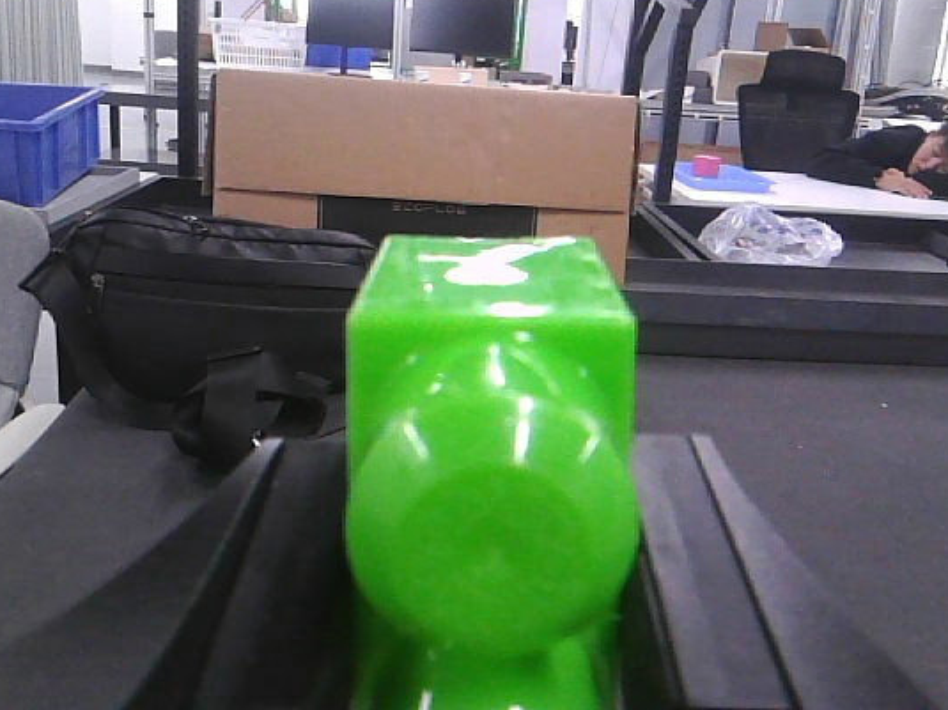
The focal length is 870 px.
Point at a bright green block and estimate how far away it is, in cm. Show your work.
Pixel: (493, 523)
Edges: (351, 473), (628, 473)
Size in pixels = 628 - 351 = 277 px
True size ≈ 2.6 cm
Depth = focal length · true size / size in pixels = 870 · 2.6 / 277 = 8.2 cm
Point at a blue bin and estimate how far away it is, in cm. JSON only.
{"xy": [16, 142], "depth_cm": 146.6}
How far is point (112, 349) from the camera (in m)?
0.78
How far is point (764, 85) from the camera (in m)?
3.19
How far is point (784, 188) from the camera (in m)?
2.40
